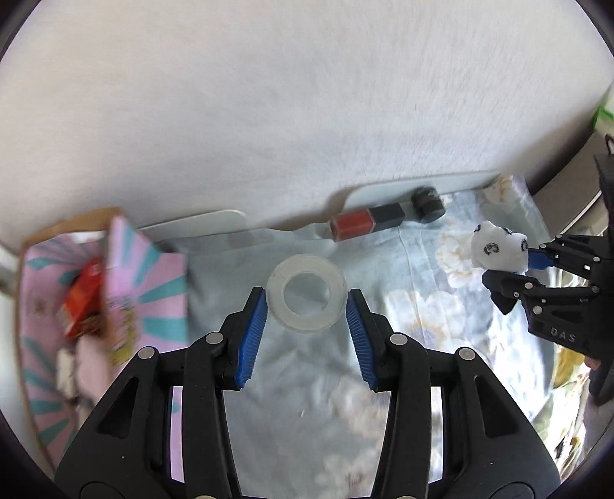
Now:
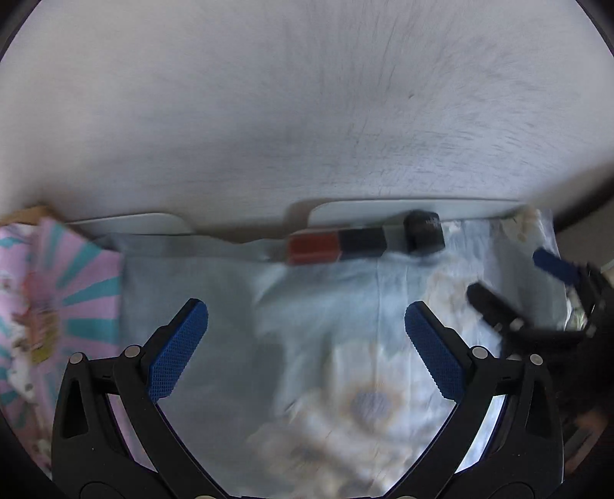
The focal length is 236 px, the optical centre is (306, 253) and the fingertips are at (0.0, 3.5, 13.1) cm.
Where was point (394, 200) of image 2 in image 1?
[404, 181]
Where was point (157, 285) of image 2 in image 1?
[223, 277]
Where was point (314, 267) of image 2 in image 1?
[355, 239]
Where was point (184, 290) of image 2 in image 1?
[250, 277]
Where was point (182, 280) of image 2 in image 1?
[246, 269]
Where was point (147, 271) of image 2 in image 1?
[212, 266]
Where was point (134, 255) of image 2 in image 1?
[197, 254]
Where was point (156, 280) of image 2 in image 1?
[221, 273]
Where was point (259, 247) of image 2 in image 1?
[311, 229]
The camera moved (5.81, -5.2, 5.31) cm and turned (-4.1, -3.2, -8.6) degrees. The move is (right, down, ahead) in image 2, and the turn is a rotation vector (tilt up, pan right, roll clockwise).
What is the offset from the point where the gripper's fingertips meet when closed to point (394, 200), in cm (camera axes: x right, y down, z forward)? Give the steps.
In image 1: (404, 181)
Lens distortion: too large to triangulate
Estimated depth ≈ 20.2 cm
Right of the camera ≈ 8.1 cm
Down from the camera ≈ -4.8 cm
From the fingertips = (right, down, depth) - fingertips = (8.1, -4.8, 20.2) - (0.0, 3.5, 13.1) = (8.1, -8.3, 7.1) cm
If I closed now, would that point be between the fingertips? no
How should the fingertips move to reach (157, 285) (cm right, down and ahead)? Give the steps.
In image 1: (223, 277)
Lens distortion: too large to triangulate
Estimated depth ≈ 18.1 cm
Right of the camera ≈ -13.3 cm
Down from the camera ≈ 2.9 cm
From the fingertips = (right, down, depth) - fingertips = (-13.3, 2.9, 18.1) - (0.0, 3.5, 13.1) = (-13.3, -0.6, 5.0) cm
If I closed now, would that point be between the fingertips? no
